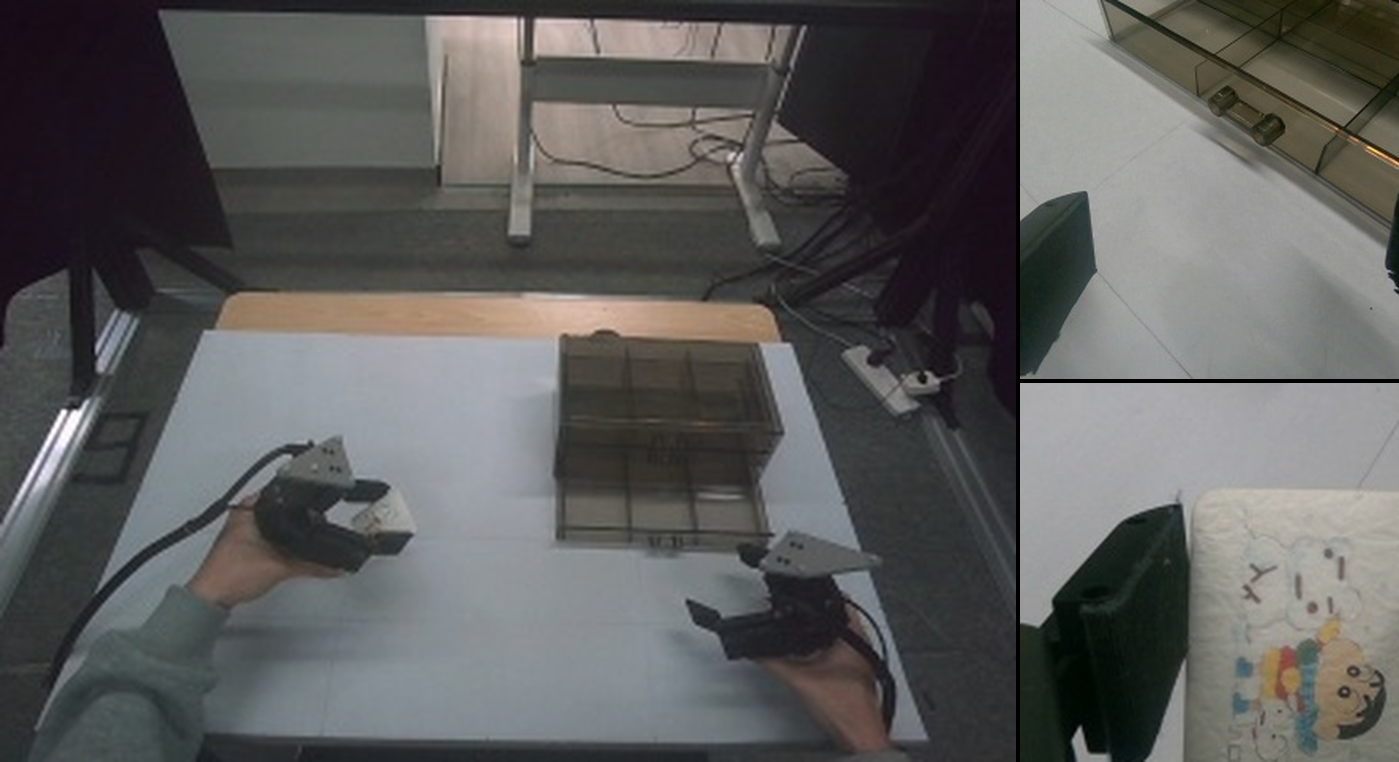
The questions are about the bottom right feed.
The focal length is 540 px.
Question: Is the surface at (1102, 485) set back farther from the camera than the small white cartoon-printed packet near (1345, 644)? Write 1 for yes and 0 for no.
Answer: 1

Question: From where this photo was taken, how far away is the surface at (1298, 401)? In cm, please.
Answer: The surface at (1298, 401) sits about 22.9 cm away.

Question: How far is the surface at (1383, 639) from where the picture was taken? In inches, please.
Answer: Somewhere near 3.3 in.

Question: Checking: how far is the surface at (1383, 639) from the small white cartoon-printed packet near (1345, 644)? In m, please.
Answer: It's about 0.006 m.

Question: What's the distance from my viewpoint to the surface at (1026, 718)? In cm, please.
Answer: The depth is 6.2 cm.

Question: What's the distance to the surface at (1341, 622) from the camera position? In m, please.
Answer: Maybe 0.086 m.

